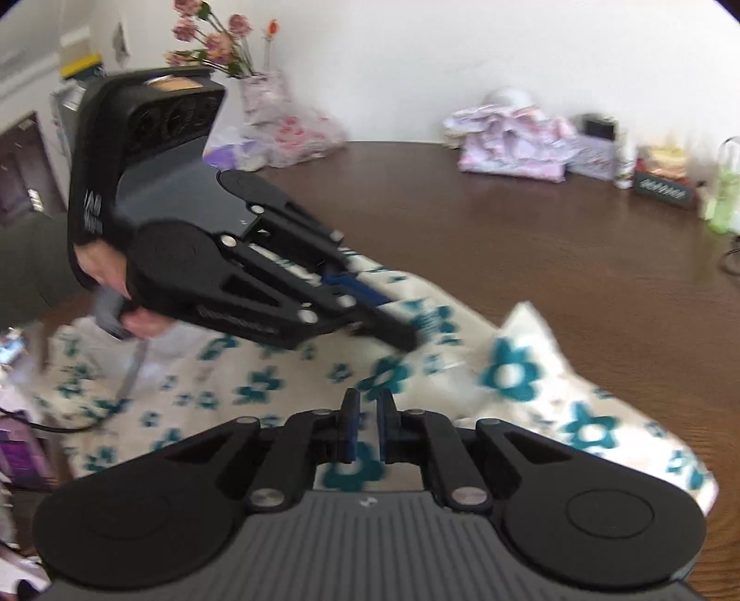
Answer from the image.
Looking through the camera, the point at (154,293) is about 0.120 m away.
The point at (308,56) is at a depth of 0.712 m.
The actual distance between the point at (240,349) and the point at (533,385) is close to 0.195 m.
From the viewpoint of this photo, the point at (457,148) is 0.614 m away.
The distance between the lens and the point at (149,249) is 0.123 m.
